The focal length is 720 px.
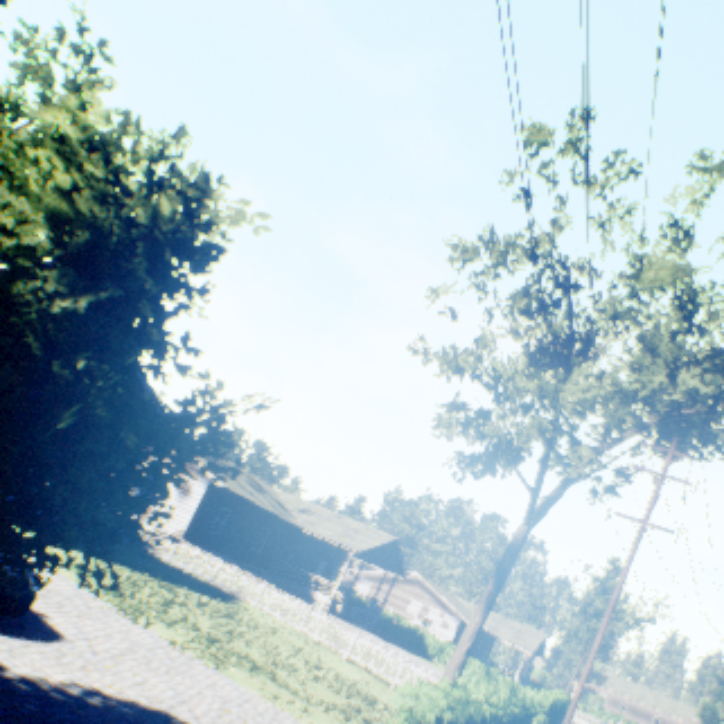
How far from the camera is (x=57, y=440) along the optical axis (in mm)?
6719

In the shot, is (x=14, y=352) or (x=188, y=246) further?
(x=188, y=246)

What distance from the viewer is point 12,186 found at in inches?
243

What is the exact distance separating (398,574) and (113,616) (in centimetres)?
3962

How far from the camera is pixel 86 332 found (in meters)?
6.52

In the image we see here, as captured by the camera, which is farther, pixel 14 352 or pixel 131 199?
pixel 131 199

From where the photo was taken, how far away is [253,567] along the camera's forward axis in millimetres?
45854

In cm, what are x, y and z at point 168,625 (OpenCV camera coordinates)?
(-497, 696, 1897)

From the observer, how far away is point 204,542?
4097 cm

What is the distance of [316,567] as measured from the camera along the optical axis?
53.7m

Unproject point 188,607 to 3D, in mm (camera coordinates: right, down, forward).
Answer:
(-5496, 8033, 23475)

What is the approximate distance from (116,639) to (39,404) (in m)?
10.4

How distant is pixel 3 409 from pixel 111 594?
606 inches

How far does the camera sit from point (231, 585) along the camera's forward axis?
3273cm

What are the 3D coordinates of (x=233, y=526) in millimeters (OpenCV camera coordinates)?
(-7292, 9877, 43018)

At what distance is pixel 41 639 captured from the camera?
1329cm

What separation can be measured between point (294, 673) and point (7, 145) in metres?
19.2

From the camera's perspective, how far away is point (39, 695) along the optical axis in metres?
10.6

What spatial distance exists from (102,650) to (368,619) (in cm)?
3961

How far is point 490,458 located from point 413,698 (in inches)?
471
